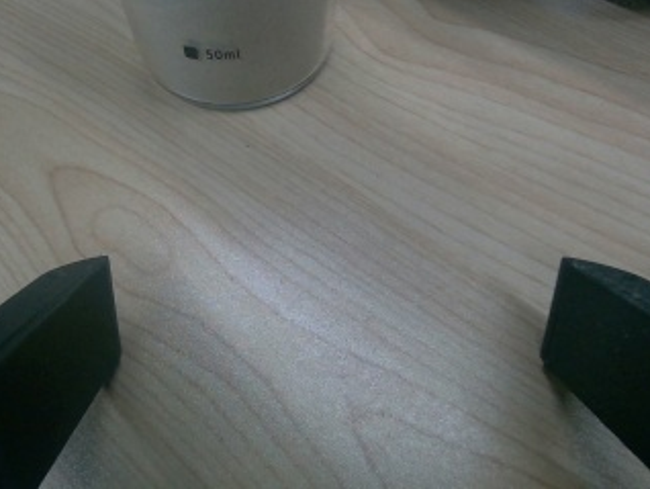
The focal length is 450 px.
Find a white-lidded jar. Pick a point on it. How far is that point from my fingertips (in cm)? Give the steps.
Where the fingertips would meet: pixel (324, 269), depth ≈ 11.2 cm
White-lidded jar: pixel (234, 52), depth ≈ 11.1 cm
Forward = object depth - fingertip depth = 11.1 - 11.2 = -0.1 cm
Right of the fingertips ≈ -2.3 cm
Down from the fingertips ≈ -5.4 cm
Distance = sqrt(forward^2 + right^2 + down^2) = sqrt((-0.1)^2 + (-2.3)^2 + (-5.4)^2) = 5.9 cm
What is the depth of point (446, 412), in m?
0.09
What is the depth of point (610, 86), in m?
0.13
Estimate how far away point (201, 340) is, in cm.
9.6
